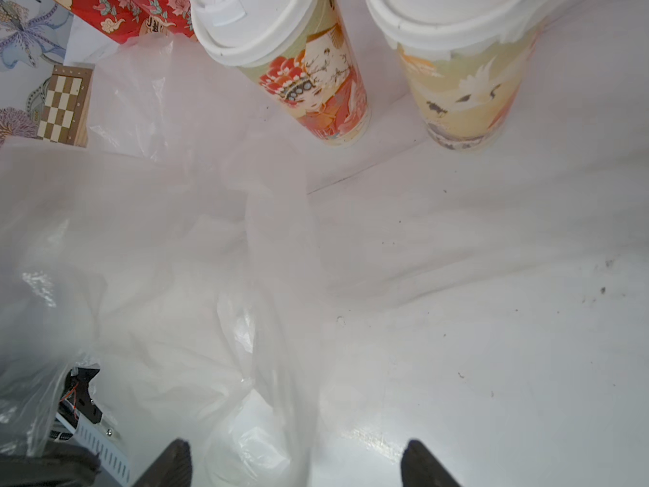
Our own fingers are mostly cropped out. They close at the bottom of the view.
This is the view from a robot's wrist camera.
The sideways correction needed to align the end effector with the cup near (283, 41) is 0.8 centimeters left.
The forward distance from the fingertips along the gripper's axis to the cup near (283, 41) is 15.6 centimeters.
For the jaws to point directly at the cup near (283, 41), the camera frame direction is up.
